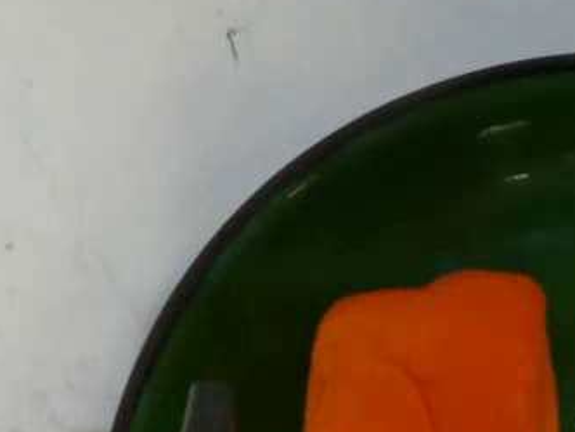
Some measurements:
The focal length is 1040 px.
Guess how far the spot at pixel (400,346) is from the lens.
0.21 meters
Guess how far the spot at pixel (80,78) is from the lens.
0.30 meters
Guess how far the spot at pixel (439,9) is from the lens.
0.28 meters
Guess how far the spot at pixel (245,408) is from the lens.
0.25 meters
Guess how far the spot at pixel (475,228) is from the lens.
0.26 meters
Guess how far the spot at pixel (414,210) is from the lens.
0.26 meters
